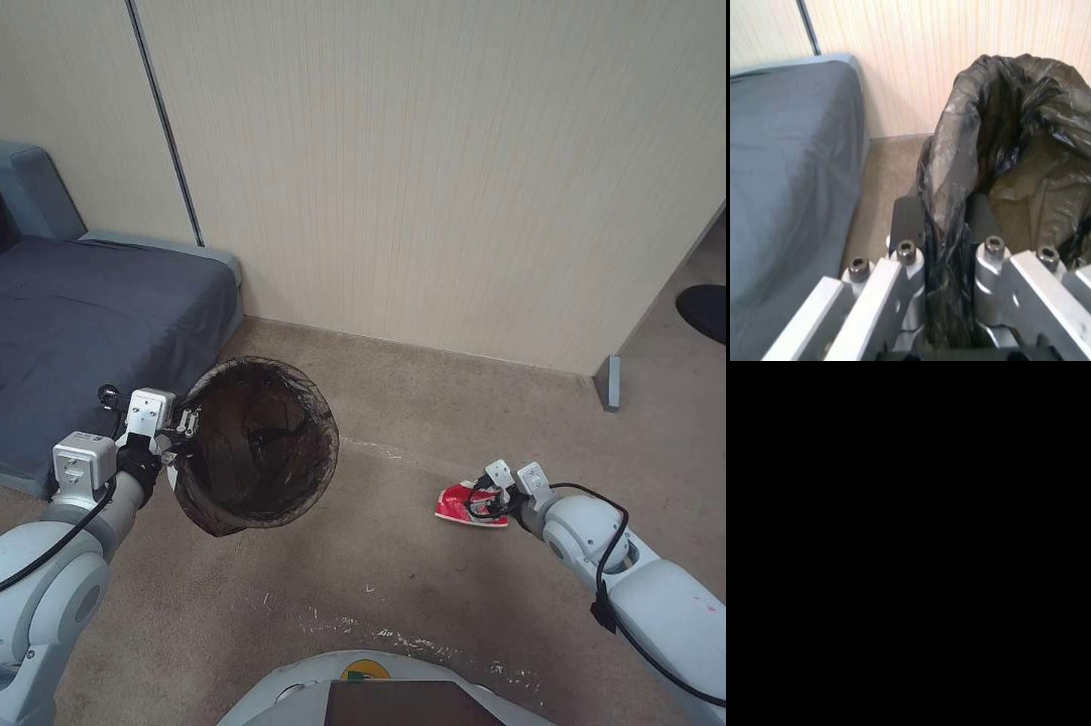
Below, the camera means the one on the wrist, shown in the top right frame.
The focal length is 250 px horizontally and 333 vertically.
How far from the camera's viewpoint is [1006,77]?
0.547 feet

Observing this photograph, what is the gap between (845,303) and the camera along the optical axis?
0.280 ft

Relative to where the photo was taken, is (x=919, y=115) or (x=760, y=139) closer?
(x=760, y=139)

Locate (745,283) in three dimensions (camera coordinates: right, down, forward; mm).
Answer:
(-243, 115, 364)

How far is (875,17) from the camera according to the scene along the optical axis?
729 millimetres

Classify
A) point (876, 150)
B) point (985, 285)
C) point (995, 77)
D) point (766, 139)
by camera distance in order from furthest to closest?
point (876, 150)
point (766, 139)
point (995, 77)
point (985, 285)

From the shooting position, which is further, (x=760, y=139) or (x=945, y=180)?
(x=760, y=139)

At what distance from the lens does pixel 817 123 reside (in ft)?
1.832

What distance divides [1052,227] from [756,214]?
0.425m

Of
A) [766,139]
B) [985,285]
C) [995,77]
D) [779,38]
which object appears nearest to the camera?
[985,285]

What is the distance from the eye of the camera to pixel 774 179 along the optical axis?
0.447m

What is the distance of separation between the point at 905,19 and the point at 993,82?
645 millimetres

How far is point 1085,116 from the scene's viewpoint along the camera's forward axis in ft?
0.530

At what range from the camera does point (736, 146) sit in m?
0.537

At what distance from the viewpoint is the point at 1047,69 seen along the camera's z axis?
6.78 inches

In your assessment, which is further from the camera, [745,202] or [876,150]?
[876,150]

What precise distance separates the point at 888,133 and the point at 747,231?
640mm

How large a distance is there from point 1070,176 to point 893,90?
2.463 feet

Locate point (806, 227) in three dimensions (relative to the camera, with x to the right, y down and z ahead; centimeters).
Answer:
(-19.5, 6.6, 46.4)

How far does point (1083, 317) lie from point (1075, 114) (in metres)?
0.135

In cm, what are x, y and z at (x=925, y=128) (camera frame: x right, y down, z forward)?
(5.5, -14.9, 94.1)

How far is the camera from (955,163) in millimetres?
116

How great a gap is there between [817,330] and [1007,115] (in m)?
0.156
